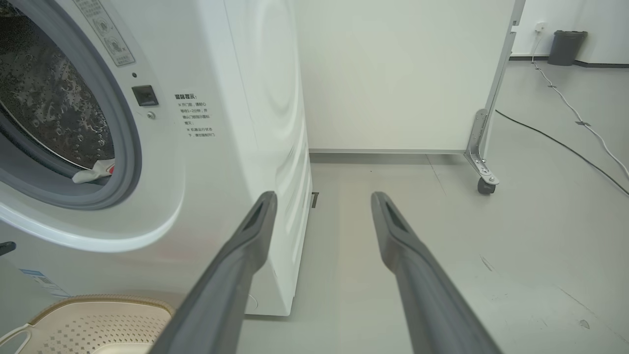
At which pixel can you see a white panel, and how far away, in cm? x=392, y=73, 74.0 cm
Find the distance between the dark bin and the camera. 206.9 cm
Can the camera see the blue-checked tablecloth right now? nope
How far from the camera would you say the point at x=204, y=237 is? 35.5 cm
